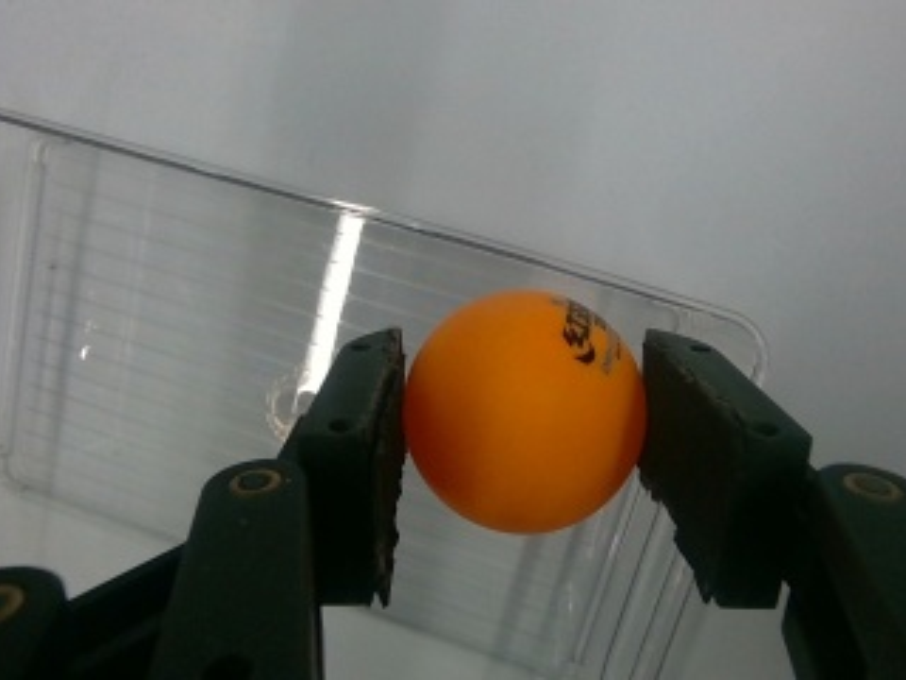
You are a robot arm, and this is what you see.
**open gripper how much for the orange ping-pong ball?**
3.4 centimeters

